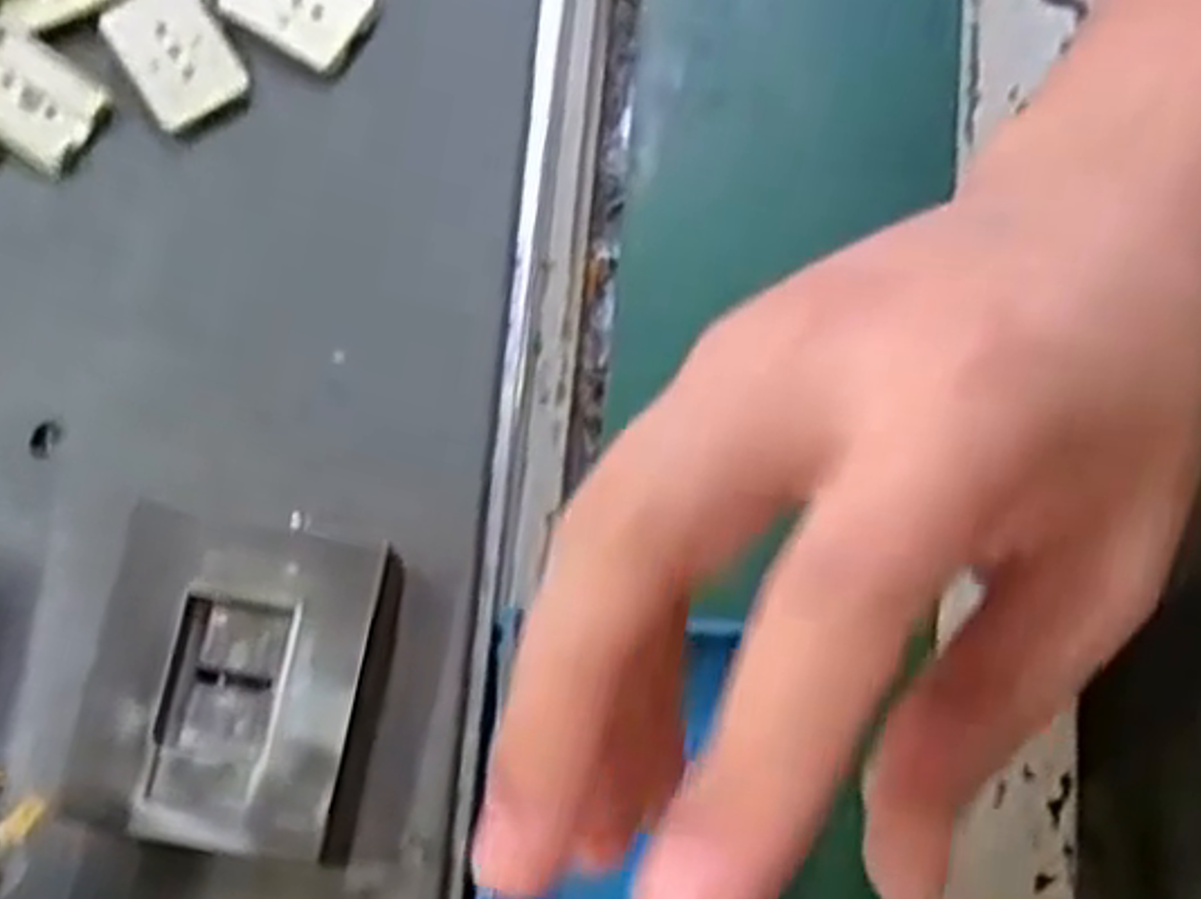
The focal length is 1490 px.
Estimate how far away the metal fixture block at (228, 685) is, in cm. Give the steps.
Opposite edges: (257, 525), (196, 854)
Physical size: about 8.4 cm
Size in the image = sqrt((257 - 196)^2 + (854 - 525)^2) = 335 px
Distance = focal length * physical size / size in the image = 1490 * 8.4 / 335 = 37.4 cm
